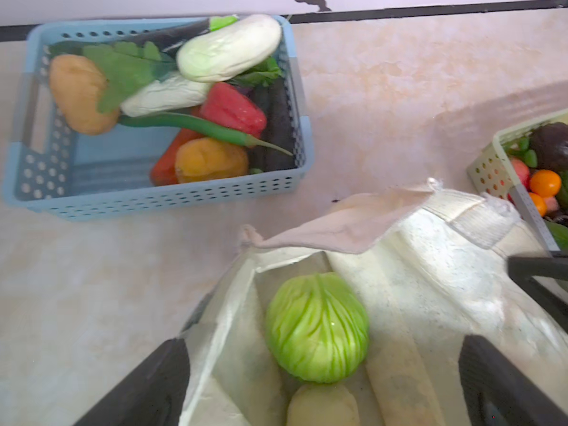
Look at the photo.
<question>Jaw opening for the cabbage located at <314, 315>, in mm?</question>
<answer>~94 millimeters.</answer>
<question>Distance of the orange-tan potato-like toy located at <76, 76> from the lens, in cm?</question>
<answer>~35 centimeters.</answer>
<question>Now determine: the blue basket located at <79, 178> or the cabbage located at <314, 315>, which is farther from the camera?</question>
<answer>The blue basket.</answer>
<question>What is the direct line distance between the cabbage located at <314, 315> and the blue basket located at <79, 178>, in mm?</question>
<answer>~323 millimeters.</answer>
